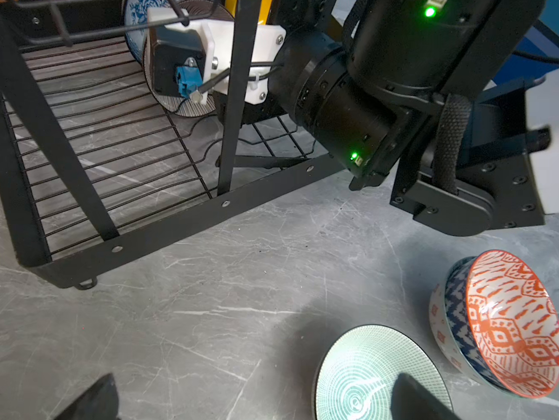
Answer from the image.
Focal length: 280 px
- Is the orange-white bowl seen at (509, 323) beyond a 14 centimetres straight-line reach from the fingertips of the gripper? Write 1 for yes and 0 for no.
- 1
- The orange-white bowl seen at (509, 323) stays put; if you carried the mint green bowl seen at (356, 401) there, would you move it right or left across the image?
- Right
- The orange-white bowl seen at (509, 323) remains still. In the picture, must the mint green bowl seen at (356, 401) travel down or up to get to it?
- Up
